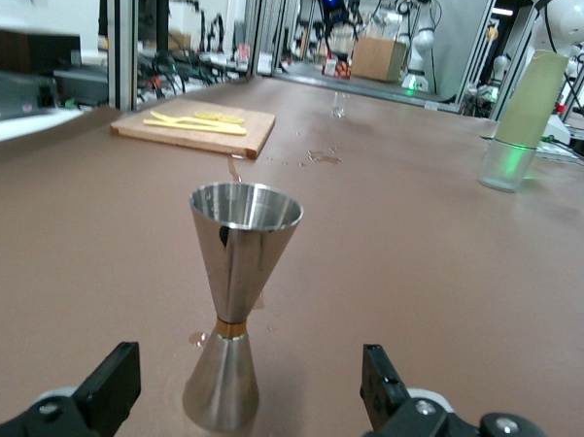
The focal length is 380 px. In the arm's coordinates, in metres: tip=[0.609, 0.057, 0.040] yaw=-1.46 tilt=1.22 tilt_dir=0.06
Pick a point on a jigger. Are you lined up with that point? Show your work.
Jigger: at (213, 397)
Going straight down, the gripper lands at: (242, 427)
Error right in the image ~ -0.017 m
Error up in the image ~ 0.009 m
Image right, in the arm's axes = (cos(yaw), sin(yaw)) = (cos(-1.46), sin(-1.46)) = (0.111, -0.994)
Image up, in the arm's axes = (-sin(yaw), cos(yaw)) = (0.994, 0.111)
Move = error right * image right + error up * image up = -0.017 * (0.111, -0.994) + 0.009 * (0.994, 0.111) = (0.007, 0.018) m
Target = tip + move = (0.609, 0.057) + (0.007, 0.018) = (0.616, 0.075) m
Length of the move = sqrt(0.007**2 + 0.018**2) = 0.019 m
Lined up (within 0.02 m)? 0.019 < 0.02, so yes
